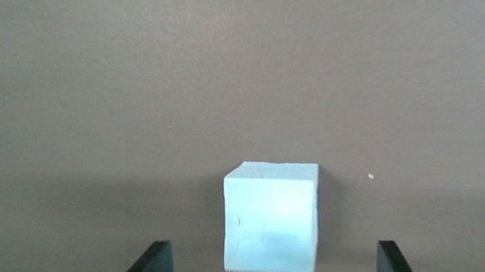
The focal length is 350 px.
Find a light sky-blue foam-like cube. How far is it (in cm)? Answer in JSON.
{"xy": [271, 236], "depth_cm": 22.6}
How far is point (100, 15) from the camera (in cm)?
28.0
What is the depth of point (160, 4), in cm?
27.6
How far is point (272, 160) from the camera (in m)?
0.280
